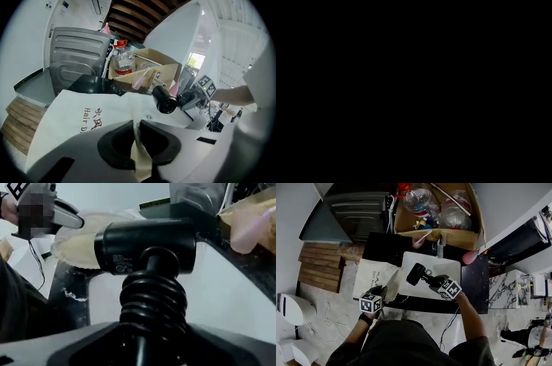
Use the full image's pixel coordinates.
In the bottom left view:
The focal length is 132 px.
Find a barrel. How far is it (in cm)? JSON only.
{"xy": [146, 246], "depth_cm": 13.5}
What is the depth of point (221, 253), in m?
0.290
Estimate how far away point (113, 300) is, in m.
0.223
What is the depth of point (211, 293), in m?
0.228
